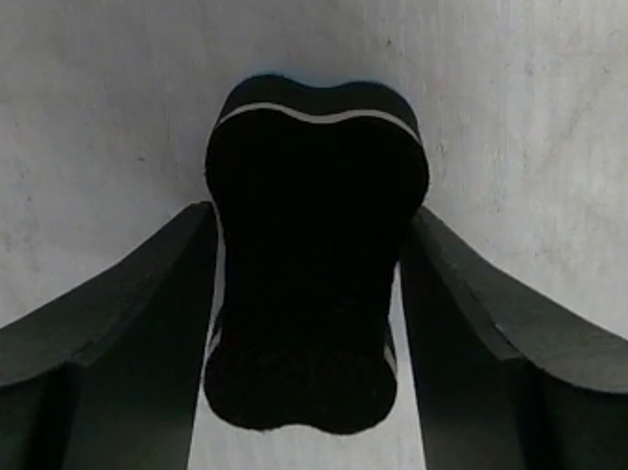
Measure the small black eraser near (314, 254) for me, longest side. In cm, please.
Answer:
6.8 cm.
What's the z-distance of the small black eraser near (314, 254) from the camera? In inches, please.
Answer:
5.3 in.
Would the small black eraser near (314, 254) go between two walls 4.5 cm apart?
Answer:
Yes.
